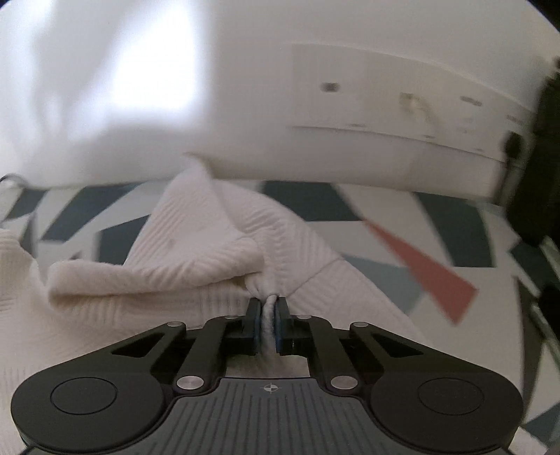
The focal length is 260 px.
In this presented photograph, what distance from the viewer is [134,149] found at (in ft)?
0.92

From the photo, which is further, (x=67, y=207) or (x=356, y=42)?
(x=67, y=207)

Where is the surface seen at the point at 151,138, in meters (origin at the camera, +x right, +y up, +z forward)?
(-0.136, 0.124, 0.269)

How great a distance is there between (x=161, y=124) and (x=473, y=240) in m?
0.37

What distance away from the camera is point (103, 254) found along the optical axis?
22.2 centimetres

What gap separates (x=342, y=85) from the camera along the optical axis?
8.39 inches

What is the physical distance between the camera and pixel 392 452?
0.03m

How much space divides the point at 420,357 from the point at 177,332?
7.8 centimetres

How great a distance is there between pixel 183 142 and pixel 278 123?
11.0 centimetres

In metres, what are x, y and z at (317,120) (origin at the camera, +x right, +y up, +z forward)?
(0.053, 0.126, 0.243)

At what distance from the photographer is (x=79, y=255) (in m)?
0.22

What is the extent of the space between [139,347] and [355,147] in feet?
0.88

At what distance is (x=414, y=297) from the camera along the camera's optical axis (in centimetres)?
17.8

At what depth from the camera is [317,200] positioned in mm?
268

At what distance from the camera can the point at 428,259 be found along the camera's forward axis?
0.20 m

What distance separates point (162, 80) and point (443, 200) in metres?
0.36

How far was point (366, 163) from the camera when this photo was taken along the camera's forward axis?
0.27m

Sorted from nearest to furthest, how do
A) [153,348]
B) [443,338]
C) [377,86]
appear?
[153,348], [443,338], [377,86]

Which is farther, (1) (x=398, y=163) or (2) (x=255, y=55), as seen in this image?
(1) (x=398, y=163)

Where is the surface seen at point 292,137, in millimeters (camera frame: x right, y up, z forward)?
(28, 112, 258)

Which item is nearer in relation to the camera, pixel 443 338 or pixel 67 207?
pixel 443 338

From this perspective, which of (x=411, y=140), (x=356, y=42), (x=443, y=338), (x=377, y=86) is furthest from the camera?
(x=411, y=140)

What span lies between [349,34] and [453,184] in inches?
8.61
